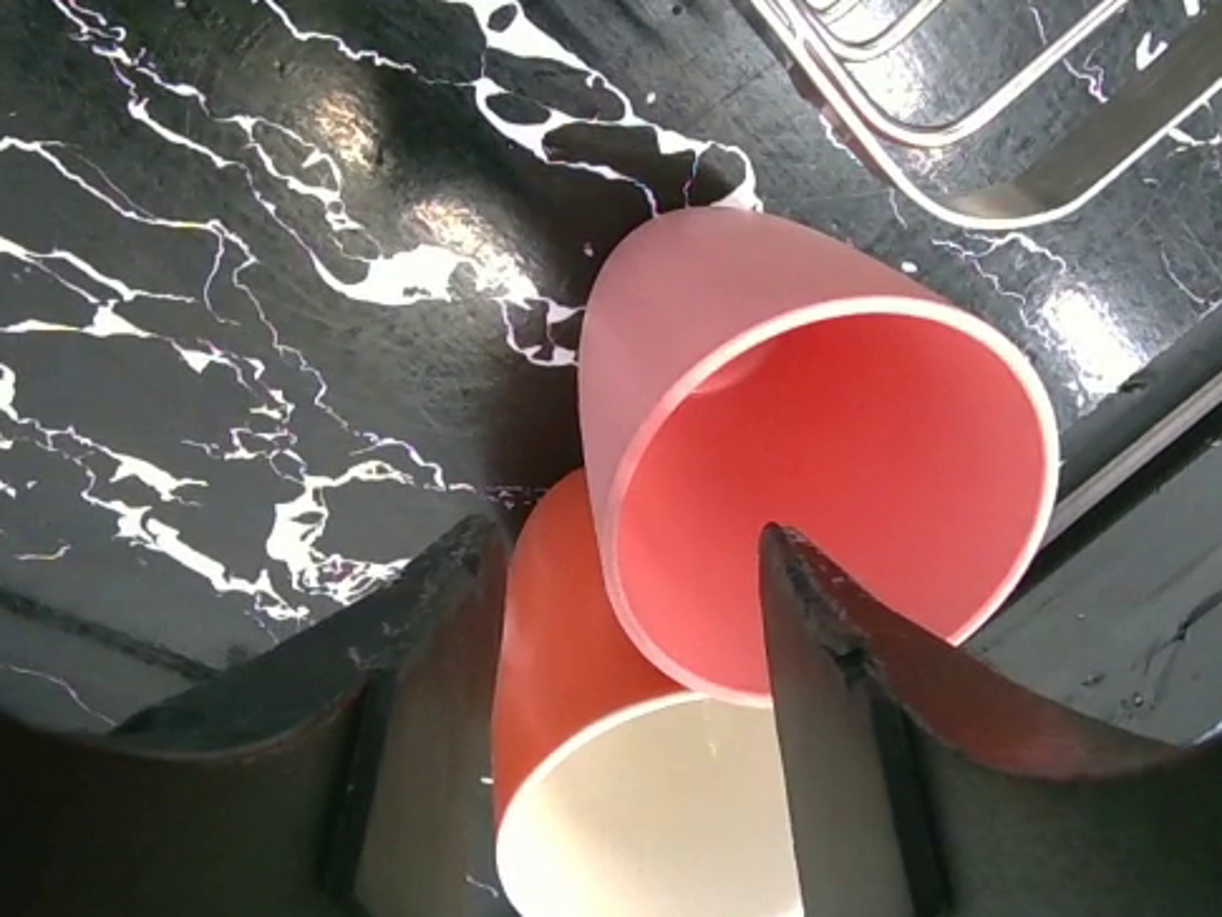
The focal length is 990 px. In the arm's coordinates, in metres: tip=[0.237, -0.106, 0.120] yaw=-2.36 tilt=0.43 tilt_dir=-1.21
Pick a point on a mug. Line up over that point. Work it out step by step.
Mug: pixel (646, 807)
Where the gripper would land: (623, 494)
Error right in the picture: about 0.010 m
Error up in the picture: about -0.106 m
Picture right, in the arm's axes = (cos(yaw), sin(yaw)) = (cos(-2.36), sin(-2.36)) = (-0.710, -0.704)
Picture up, in the arm's axes = (-sin(yaw), cos(yaw)) = (0.704, -0.710)
Move = error right * picture right + error up * picture up = 0.010 * (-0.710, -0.704) + (-0.106) * (0.704, -0.710) = (-0.082, 0.068) m
Goal = tip + move = (0.237, -0.106) + (-0.082, 0.068) = (0.155, -0.038) m
Length of the move = sqrt((-0.082)^2 + 0.068^2) = 0.107 m
Lined up to begin with (within 0.02 m)? 0.107 >= 0.02, so no
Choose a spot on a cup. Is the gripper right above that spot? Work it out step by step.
Cup: pixel (822, 452)
Where the gripper would land: (623, 494)
Error right in the picture: about 0.054 m
Error up in the picture: about -0.025 m, ignoring height (the point only appears above the landing spot because of the viewpoint)
Picture right, in the arm's axes = (cos(yaw), sin(yaw)) = (cos(-2.36), sin(-2.36)) = (-0.710, -0.704)
Picture up, in the arm's axes = (-sin(yaw), cos(yaw)) = (0.704, -0.710)
Move = error right * picture right + error up * picture up = 0.054 * (-0.710, -0.704) + (-0.025) * (0.704, -0.710) = (-0.056, -0.020) m
Goal = tip + move = (0.237, -0.106) + (-0.056, -0.020) = (0.181, -0.126) m
Length of the move = sqrt((-0.056)^2 + (-0.020)^2) = 0.059 m
Lined up (within 0.02 m)? 0.059 >= 0.02, so no
